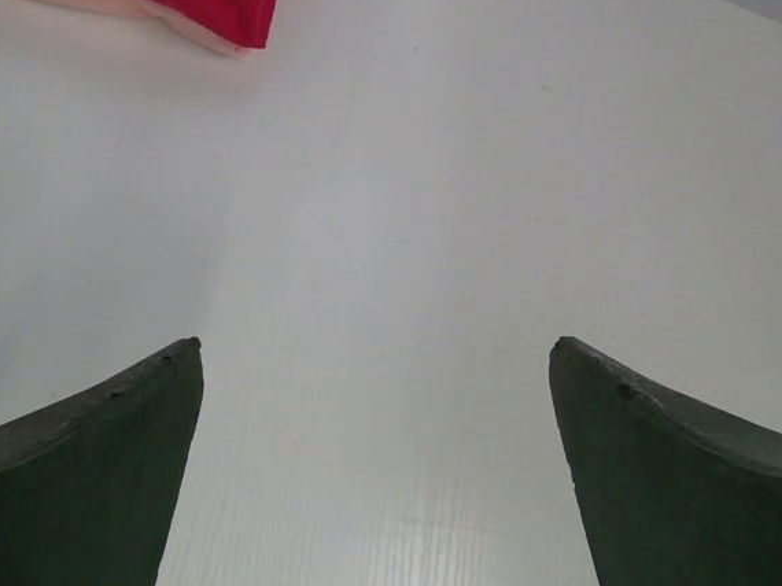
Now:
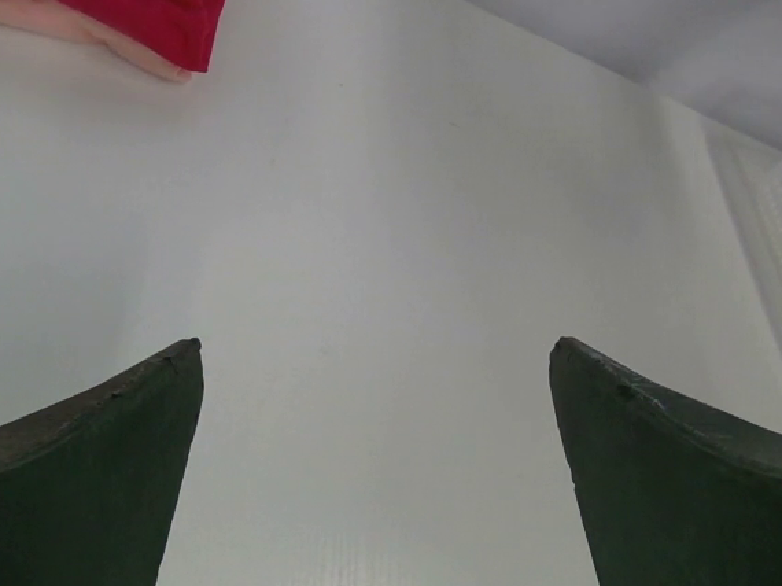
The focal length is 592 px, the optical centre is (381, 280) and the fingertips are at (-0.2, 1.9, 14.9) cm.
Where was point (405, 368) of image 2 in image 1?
[468, 361]
